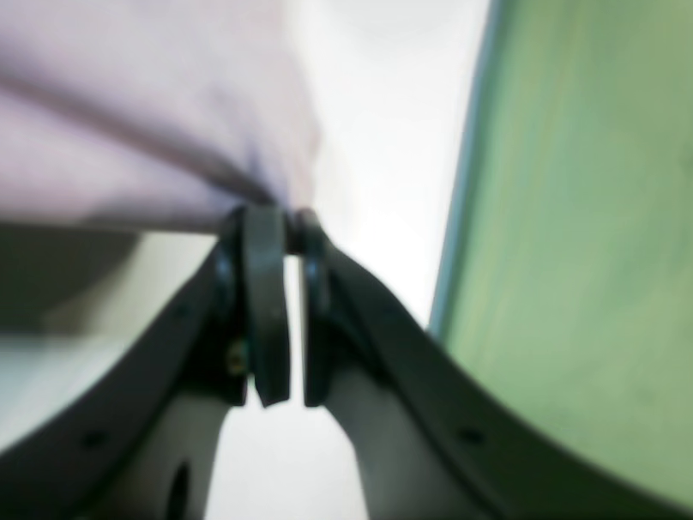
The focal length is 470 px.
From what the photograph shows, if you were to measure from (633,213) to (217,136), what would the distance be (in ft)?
0.716

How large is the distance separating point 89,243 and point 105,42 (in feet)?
0.223

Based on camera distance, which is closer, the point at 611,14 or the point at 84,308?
the point at 84,308

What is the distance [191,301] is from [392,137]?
0.139m

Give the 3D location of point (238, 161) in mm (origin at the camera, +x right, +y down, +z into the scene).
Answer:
(-41, -37, 174)

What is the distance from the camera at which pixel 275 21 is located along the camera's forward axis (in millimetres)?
178

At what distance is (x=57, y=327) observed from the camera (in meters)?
0.149

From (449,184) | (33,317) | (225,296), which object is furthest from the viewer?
(449,184)

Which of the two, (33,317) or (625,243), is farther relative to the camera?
(625,243)

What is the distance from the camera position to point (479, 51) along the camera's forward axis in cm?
21.7

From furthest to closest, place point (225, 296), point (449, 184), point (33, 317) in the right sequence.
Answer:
point (449, 184), point (33, 317), point (225, 296)

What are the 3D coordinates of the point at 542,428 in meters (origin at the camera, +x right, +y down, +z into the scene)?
(0.098, 0.086, 0.249)

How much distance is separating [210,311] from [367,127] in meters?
0.134

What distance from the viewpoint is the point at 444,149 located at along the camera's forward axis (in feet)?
0.696

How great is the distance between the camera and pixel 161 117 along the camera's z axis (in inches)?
6.33

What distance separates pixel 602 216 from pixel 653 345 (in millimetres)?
85

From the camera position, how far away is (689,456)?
0.306 meters

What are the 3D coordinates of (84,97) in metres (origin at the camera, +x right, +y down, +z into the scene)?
(-0.088, -0.055, 0.150)

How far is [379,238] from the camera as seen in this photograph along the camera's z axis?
7.96 inches

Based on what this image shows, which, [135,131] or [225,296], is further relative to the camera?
[135,131]

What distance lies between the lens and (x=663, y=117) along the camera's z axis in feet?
0.884

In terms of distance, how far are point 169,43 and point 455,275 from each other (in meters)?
0.149

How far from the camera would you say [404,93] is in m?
0.203
